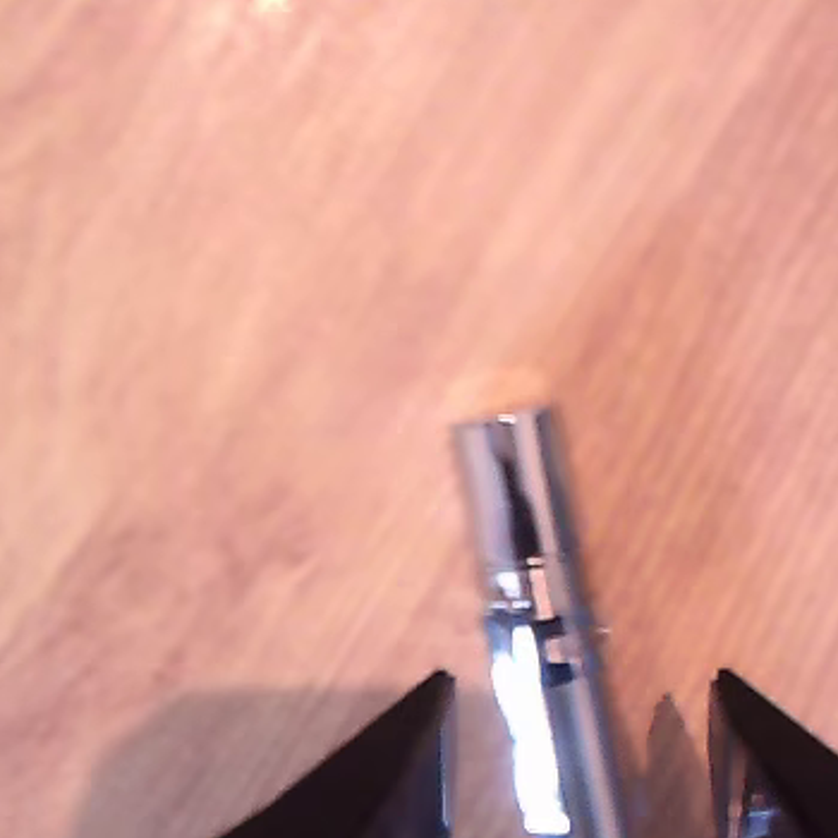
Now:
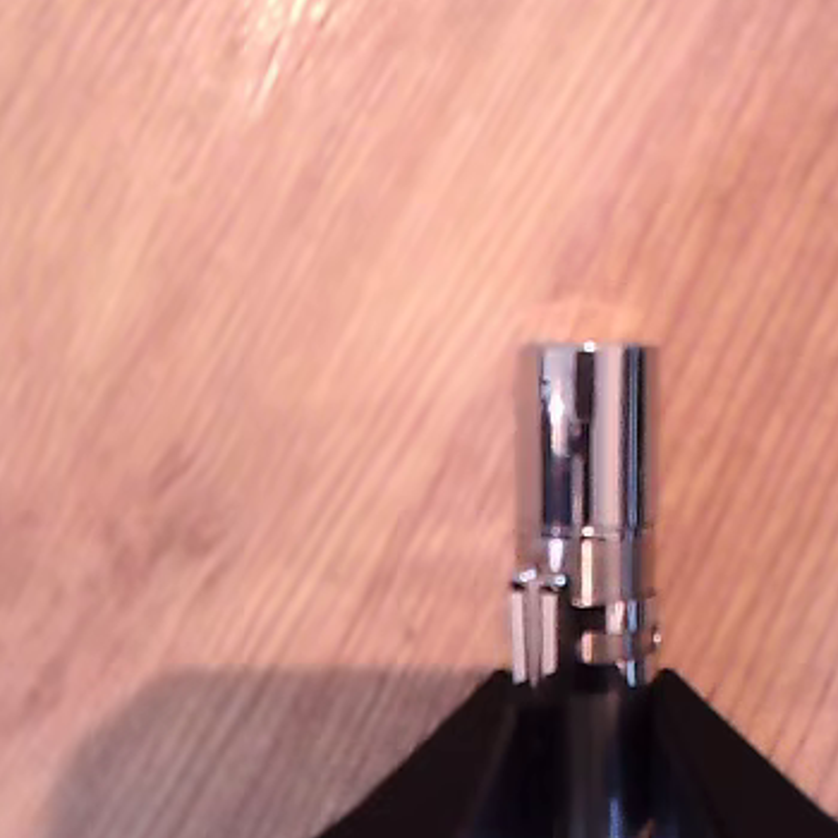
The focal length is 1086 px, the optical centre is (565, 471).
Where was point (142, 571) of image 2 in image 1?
[250, 576]
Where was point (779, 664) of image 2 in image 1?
[755, 660]
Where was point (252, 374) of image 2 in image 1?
[342, 421]
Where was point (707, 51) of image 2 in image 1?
[710, 168]
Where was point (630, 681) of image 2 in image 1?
moved
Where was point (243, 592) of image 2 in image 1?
[329, 595]
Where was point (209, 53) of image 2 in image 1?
[315, 165]
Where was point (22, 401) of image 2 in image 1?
[160, 439]
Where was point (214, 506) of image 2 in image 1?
[308, 526]
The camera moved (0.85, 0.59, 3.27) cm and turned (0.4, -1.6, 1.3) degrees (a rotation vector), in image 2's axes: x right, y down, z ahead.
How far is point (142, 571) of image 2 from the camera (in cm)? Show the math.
Same point in image 1: (250, 576)
Lens distortion: small
With the camera's turn undone = (250, 576) rotated by (-0.4, 1.6, -1.3) degrees = (285, 590)
Shift in x = 285 - 142 = 143 px
Pixels from centre = 285 - 565 = -280 px
Depth = (focal length * move right - pixels from centre * move ahead) / shift = (1086 * 0.85 - (-280) * 3.27) / 143 = (923.1 - (-915.6)) / 143 = 1838.7 / 143 = 12.9 cm
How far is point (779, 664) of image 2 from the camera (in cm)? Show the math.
Same point in image 1: (755, 660)
Lens distortion: small
With the camera's turn undone = (755, 660) rotated by (-0.4, 1.6, -1.3) degrees = (791, 664)
Shift in x = 791 - 779 = 12 px
Pixels from centre = 791 - 565 = 226 px
Depth = (focal length * move right - pixels from centre * move ahead) / shift = (1086 * 0.85 - 226 * 3.27) / 12 = (923.1 - 739.02) / 12 = 184.08 / 12 = 15.3 cm
